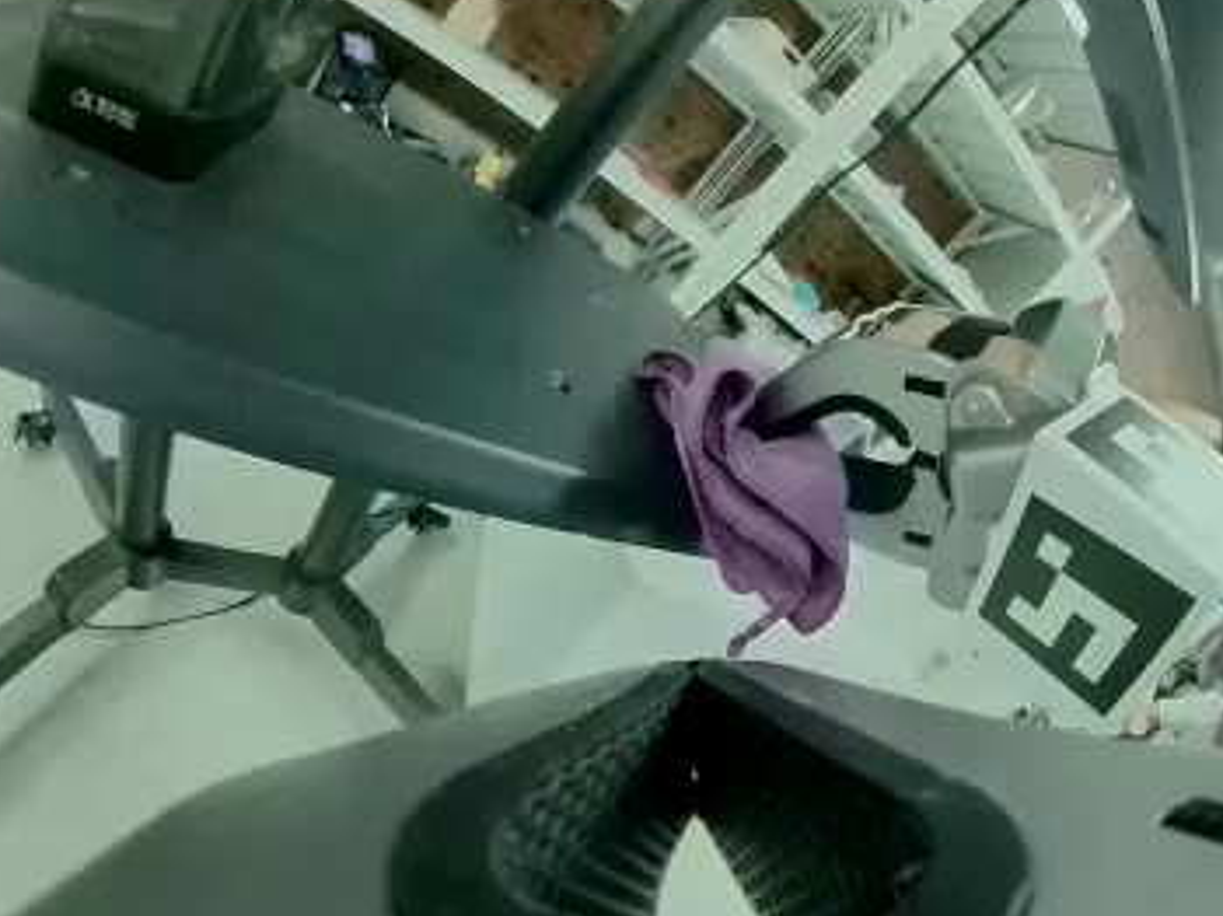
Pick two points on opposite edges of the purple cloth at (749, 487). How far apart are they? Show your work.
Real size ≈ 6.2 cm
Edge pixels: (697, 504), (836, 459)
Size in pixels = sqrt((836 - 697)^2 + (504 - 459)^2) = 146 px
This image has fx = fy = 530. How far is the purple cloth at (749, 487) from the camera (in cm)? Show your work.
Distance = focal length * real size / size in pixels = 530 * 6.2 / 146 = 22.5 cm
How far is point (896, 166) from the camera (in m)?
1.930
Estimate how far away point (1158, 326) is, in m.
2.486
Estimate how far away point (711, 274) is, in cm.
145.2
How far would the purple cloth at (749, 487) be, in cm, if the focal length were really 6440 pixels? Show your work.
Distance = focal length * real size / size in pixels = 6440 * 6.2 / 146 = 273.5 cm
